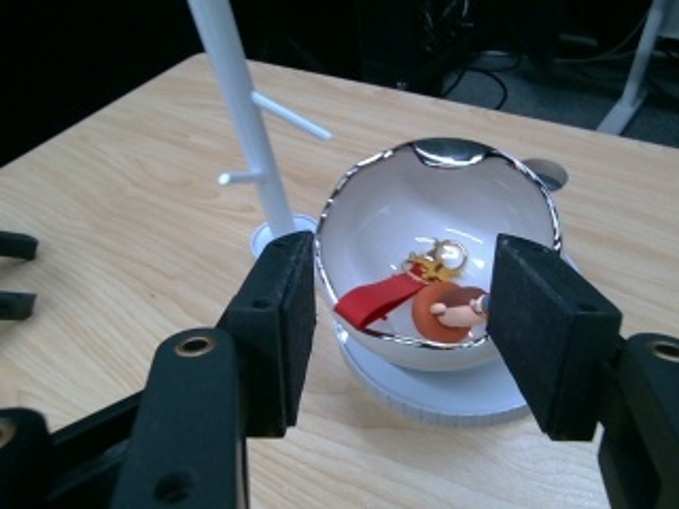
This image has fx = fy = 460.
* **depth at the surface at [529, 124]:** 17.7 inches.
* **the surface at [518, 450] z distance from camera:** 9.7 inches.
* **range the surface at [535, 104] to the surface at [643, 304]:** 60.1 inches.
